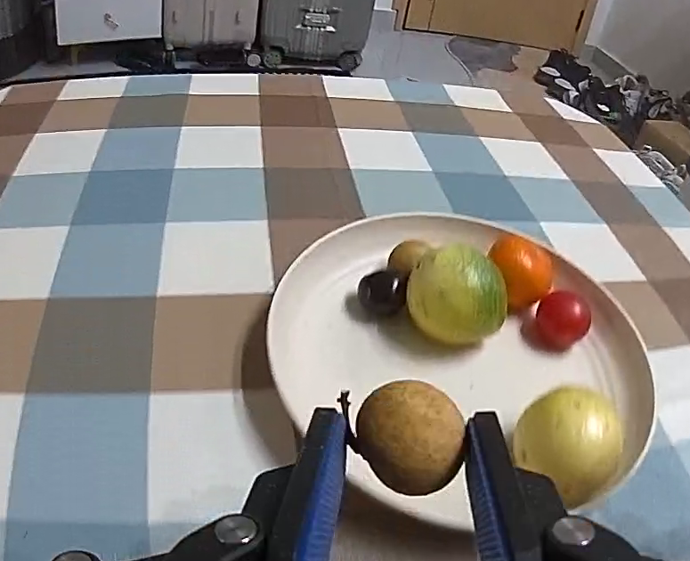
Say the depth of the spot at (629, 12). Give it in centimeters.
about 258.6 cm
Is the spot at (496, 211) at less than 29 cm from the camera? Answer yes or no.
no
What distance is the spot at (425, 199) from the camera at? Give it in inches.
about 17.7 in
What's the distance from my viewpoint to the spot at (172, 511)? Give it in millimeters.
about 233 mm
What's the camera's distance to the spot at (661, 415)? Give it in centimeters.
about 30.7 cm
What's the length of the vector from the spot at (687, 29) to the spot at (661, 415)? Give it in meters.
about 2.746 m
